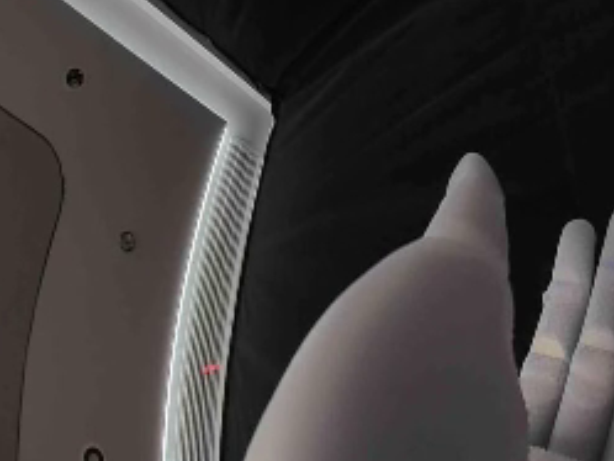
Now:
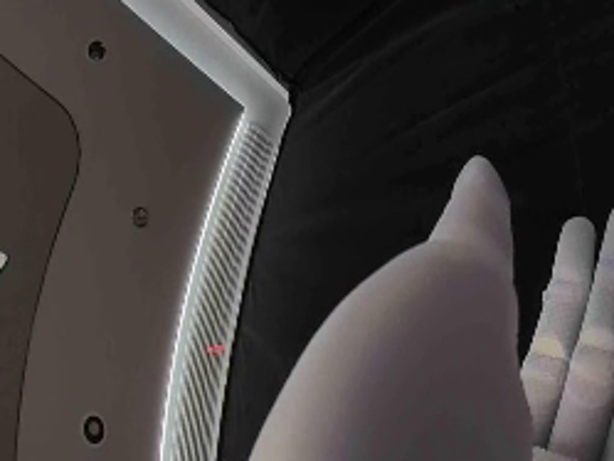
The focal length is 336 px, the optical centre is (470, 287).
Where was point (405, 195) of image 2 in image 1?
[392, 192]
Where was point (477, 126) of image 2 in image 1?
[462, 115]
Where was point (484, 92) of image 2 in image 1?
[467, 80]
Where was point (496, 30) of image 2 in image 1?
[476, 18]
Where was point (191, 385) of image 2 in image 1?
[188, 408]
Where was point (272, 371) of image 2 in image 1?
[269, 384]
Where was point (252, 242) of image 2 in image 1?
[242, 257]
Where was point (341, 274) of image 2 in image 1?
[332, 279]
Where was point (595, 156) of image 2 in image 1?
[584, 132]
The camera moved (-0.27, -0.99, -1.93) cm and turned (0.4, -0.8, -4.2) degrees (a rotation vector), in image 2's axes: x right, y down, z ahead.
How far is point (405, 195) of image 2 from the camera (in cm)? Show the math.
Match in image 1: (392, 192)
Lens distortion: too large to triangulate
Estimated depth ≈ 82.4 cm
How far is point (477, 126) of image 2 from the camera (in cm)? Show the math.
Match in image 1: (462, 115)
Lens distortion: too large to triangulate
Estimated depth ≈ 75.9 cm
